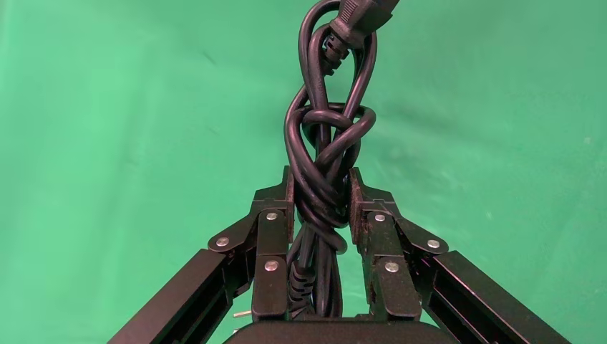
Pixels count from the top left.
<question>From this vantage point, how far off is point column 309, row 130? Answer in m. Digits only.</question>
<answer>0.145</answer>
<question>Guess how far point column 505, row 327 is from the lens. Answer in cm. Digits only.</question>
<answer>8.0</answer>
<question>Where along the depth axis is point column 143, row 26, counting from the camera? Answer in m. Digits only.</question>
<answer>0.232</answer>
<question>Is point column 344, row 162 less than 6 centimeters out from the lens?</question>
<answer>No.</answer>
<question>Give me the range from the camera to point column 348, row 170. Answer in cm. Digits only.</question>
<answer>14.7</answer>
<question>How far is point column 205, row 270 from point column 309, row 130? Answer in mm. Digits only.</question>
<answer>79</answer>
